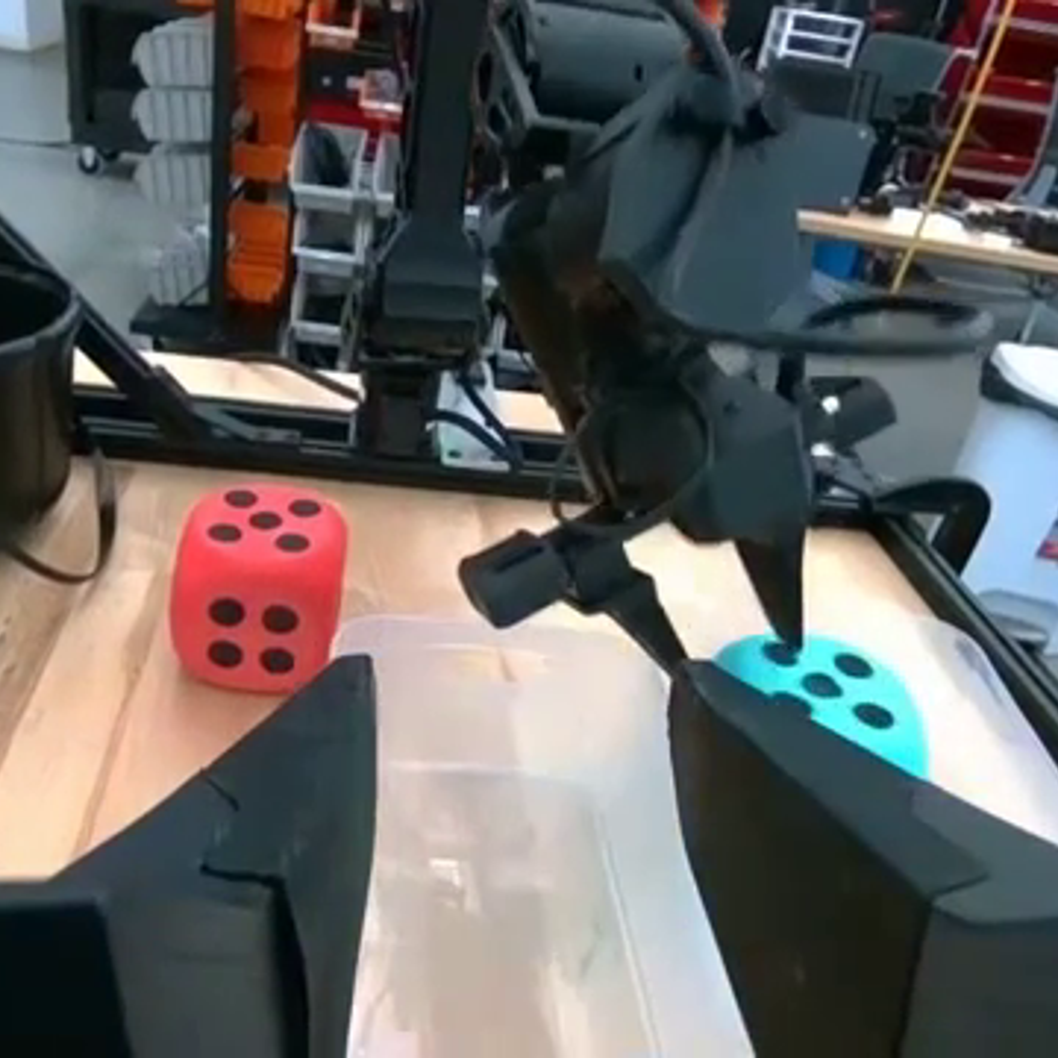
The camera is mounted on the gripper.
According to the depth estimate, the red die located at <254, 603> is 442 millimetres from the camera.
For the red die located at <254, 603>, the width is 76 millimetres.
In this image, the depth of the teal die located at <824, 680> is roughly 411 millimetres.
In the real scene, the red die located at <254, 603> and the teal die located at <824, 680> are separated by 258 millimetres, point to point.
